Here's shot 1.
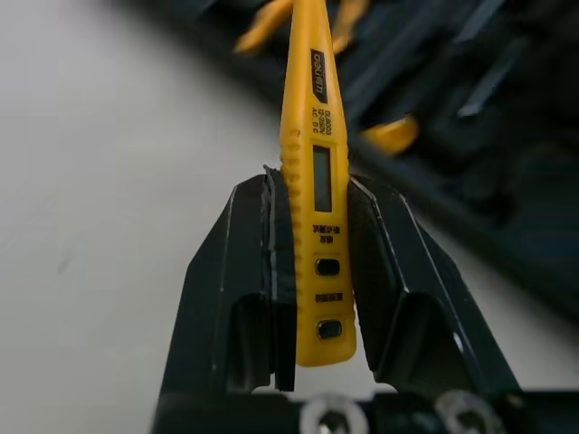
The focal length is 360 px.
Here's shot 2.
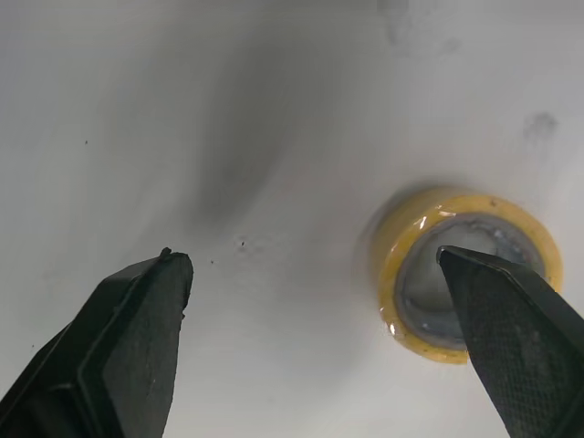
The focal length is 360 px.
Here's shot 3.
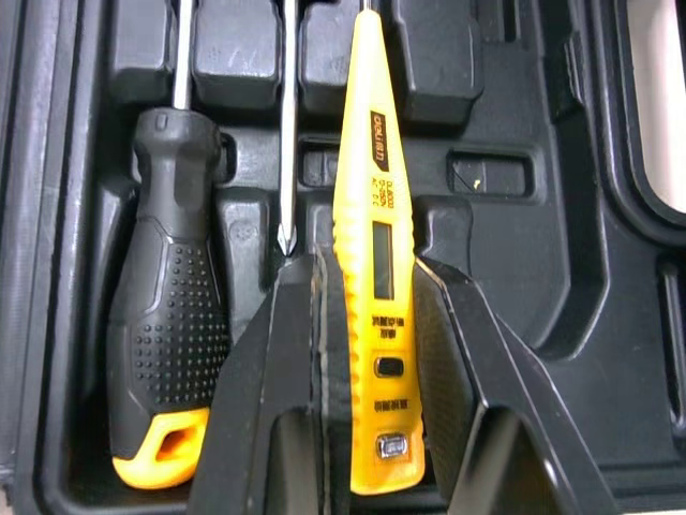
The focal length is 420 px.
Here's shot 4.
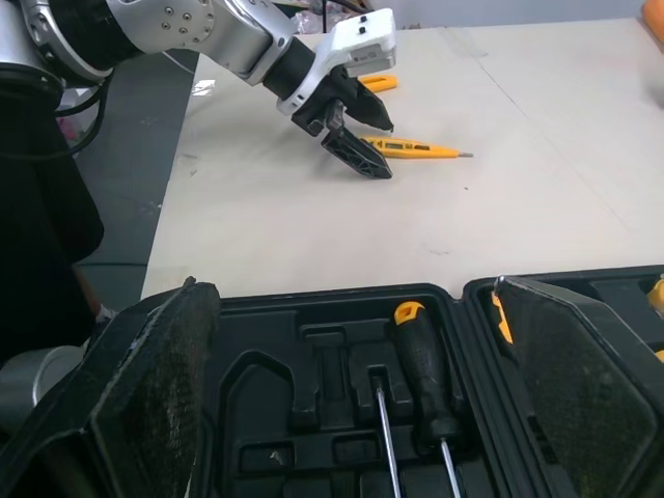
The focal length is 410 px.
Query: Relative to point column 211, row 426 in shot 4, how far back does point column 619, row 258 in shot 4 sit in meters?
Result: 0.092m
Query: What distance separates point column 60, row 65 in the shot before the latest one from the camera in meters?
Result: 0.096m
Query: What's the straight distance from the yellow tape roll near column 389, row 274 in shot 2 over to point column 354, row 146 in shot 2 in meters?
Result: 0.035m
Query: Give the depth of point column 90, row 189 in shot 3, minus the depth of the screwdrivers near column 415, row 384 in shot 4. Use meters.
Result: -0.126m
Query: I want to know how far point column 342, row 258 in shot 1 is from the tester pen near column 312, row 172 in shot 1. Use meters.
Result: 0.022m
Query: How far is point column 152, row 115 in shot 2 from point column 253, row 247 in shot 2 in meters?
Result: 0.043m
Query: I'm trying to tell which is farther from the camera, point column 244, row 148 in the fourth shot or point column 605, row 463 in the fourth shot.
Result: Point column 244, row 148 in the fourth shot
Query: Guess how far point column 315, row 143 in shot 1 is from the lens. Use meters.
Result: 0.088m
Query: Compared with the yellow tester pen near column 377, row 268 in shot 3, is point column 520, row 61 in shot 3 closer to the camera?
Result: No
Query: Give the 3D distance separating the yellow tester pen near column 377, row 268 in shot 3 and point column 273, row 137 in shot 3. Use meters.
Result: 0.048m
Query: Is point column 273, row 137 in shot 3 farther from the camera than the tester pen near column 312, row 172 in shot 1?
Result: Yes
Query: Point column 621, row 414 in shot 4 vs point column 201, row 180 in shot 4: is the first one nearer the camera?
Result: Yes
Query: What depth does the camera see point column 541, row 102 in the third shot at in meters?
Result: 0.123m
